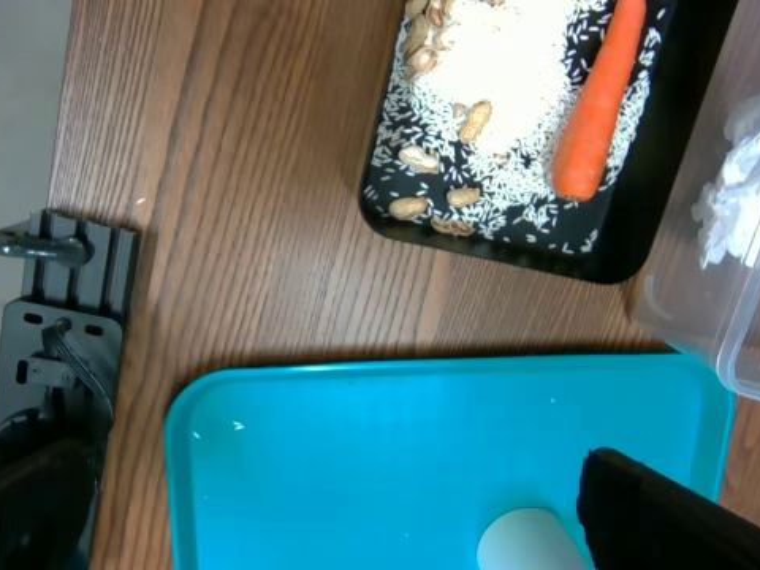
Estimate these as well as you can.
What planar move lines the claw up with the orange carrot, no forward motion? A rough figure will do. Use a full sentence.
Along its own axes, the gripper should go toward the orange carrot by 149 mm right and 9 mm up.
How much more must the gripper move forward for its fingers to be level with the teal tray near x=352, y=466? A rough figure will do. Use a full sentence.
The forward distance from the fingertips along the gripper's pointing direction to the teal tray is 208 mm.
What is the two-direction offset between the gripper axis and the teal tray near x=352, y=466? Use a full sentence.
To center the teal tray near x=352, y=466 on the tool axis, the gripper moves 11 mm right and 211 mm down.
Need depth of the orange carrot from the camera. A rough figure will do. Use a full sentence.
The depth at the orange carrot is 311 mm.
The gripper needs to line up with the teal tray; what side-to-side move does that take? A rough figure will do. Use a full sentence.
The left/right displacement of the teal tray relative to the tool tip is 11 mm right.
